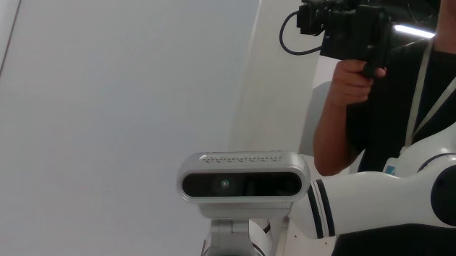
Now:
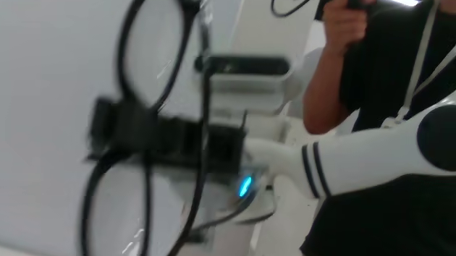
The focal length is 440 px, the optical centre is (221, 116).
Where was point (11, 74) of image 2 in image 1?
[30, 139]
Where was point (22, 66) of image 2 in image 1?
[39, 131]
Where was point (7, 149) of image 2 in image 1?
[27, 212]
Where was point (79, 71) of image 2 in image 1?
[94, 133]
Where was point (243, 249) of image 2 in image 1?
out of view
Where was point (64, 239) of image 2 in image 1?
out of view
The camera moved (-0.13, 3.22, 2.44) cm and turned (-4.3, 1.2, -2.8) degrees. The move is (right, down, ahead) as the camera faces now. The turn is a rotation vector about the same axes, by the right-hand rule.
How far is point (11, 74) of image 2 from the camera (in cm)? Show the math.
Match in image 1: (30, 139)
Lens distortion: small
Corrected for the turn = (30, 139) rotated by (4.3, -1.2, 2.8) degrees = (19, 96)
Parallax in y = 96 - 74 = 22 px
Pixels from centre = 96 - 116 = -20 px
Depth = (focal length * move down - pixels from centre * move ahead) / parallax = (440 * 3.22 - (-20) * 2.44) / 22 = (1416.8 - (-48.8)) / 22 = 1465.6 / 22 = 66.6 cm
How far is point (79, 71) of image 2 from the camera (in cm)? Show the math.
Match in image 1: (94, 133)
Lens distortion: small
Corrected for the turn = (94, 133) rotated by (4.3, -1.2, 2.8) degrees = (84, 93)
Parallax in y = 93 - 71 = 22 px
Pixels from centre = 93 - 116 = -23 px
Depth = (focal length * move down - pixels from centre * move ahead) / parallax = (440 * 3.22 - (-23) * 2.44) / 22 = (1416.8 - (-56.12)) / 22 = 1472.92 / 22 = 67.0 cm
